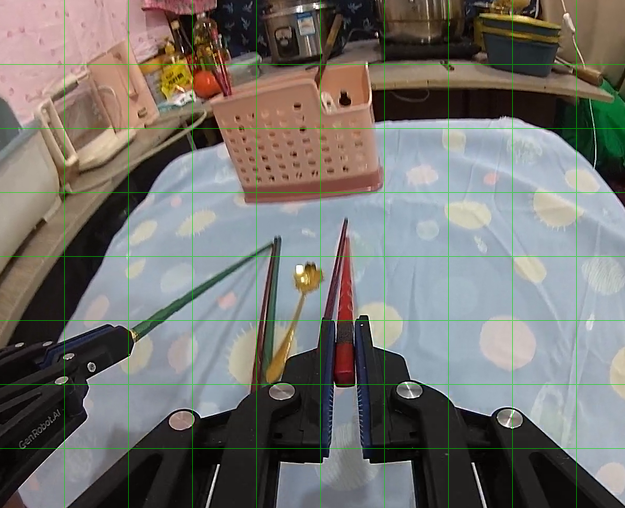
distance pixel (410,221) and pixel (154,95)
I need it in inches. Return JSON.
{"answer_in": 38.5}
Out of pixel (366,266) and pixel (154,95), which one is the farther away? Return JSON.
{"answer": "pixel (154,95)"}
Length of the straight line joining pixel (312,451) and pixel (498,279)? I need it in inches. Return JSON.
{"answer_in": 9.6}
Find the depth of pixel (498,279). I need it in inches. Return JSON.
{"answer_in": 9.7}
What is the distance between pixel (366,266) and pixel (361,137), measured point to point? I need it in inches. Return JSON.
{"answer_in": 5.7}
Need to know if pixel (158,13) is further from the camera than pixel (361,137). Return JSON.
{"answer": true}
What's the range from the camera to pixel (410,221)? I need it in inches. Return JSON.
{"answer_in": 12.7}
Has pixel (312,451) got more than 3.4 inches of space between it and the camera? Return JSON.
{"answer": false}
